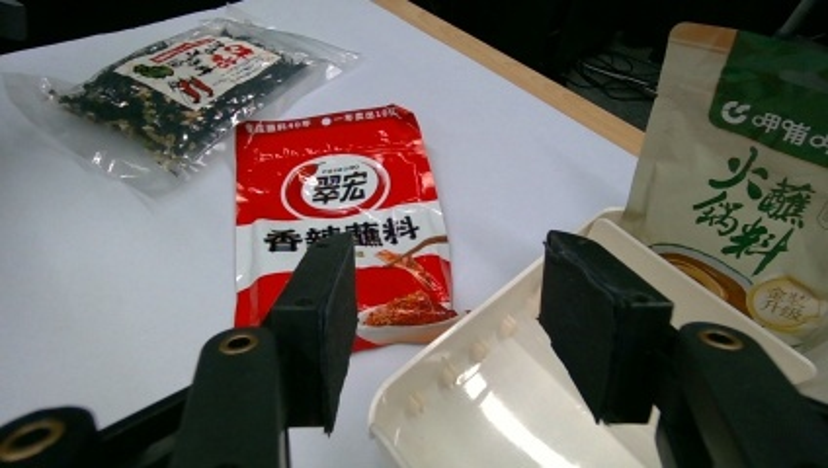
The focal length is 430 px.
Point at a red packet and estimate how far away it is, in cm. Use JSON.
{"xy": [340, 213], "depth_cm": 32.9}
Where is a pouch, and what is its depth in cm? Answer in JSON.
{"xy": [741, 184], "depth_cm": 22.0}
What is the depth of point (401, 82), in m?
0.460
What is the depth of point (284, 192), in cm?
33.8
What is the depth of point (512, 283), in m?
0.239
